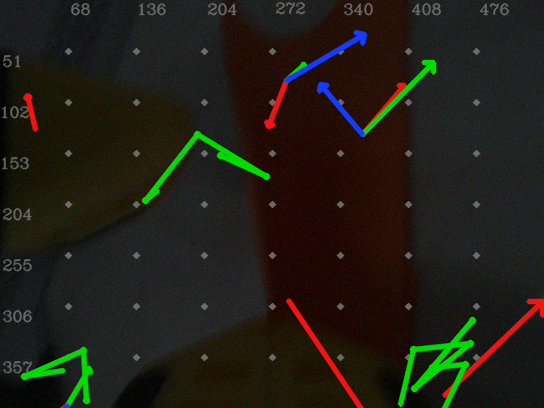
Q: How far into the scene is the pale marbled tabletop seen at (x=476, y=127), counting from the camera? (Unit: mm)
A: 83 millimeters.
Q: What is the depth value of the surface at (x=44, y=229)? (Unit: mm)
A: 81 millimeters.
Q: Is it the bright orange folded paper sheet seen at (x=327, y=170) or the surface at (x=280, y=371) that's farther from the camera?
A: The bright orange folded paper sheet seen at (x=327, y=170).
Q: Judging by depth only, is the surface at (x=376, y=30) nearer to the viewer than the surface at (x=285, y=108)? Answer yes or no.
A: Yes.
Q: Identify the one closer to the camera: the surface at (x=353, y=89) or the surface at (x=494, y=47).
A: The surface at (x=494, y=47).
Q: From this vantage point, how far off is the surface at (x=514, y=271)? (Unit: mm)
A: 69 millimeters.
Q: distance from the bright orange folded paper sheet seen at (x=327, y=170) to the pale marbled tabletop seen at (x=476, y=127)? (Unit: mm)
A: 45 millimeters.
